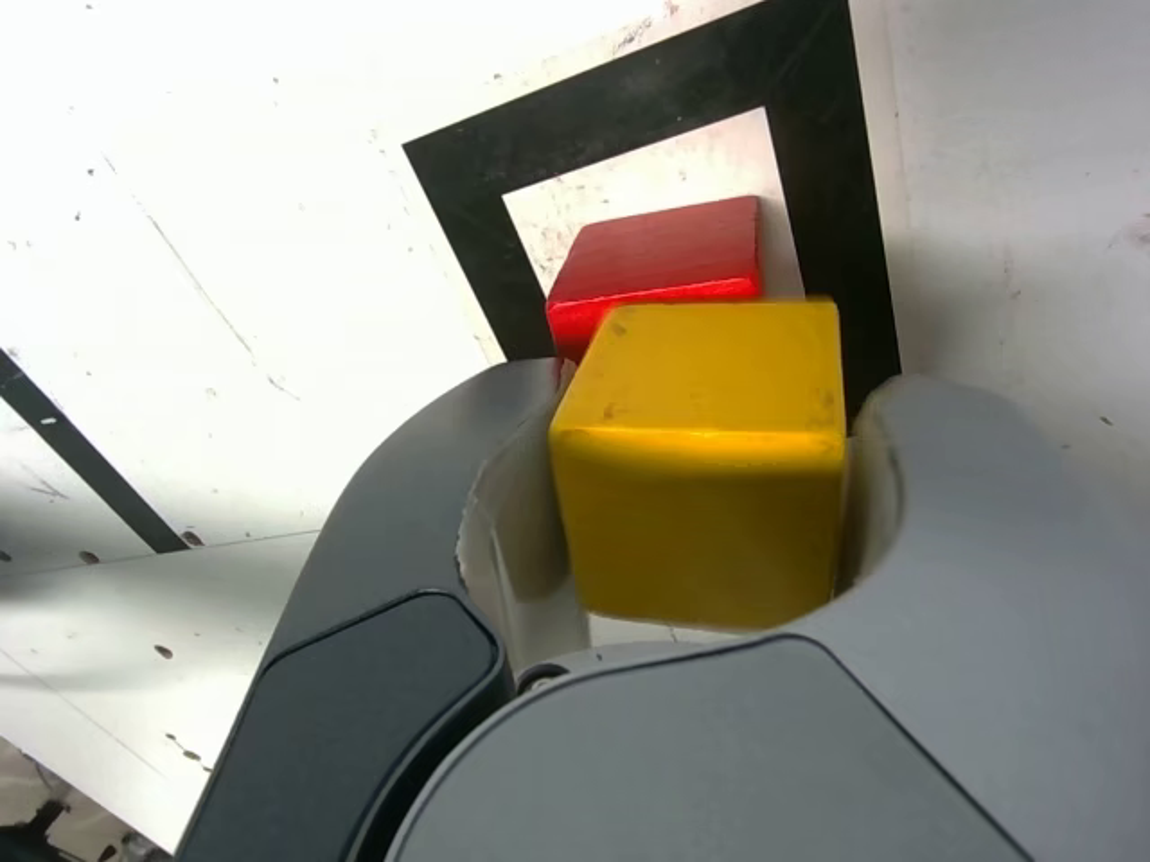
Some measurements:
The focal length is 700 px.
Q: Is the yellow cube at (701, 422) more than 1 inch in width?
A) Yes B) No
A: A
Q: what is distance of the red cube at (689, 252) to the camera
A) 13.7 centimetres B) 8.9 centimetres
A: A
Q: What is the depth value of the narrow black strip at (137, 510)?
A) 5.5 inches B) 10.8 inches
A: B
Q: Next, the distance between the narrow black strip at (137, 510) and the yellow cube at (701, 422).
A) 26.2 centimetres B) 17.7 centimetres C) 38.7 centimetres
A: A
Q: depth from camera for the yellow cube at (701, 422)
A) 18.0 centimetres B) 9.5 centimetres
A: B
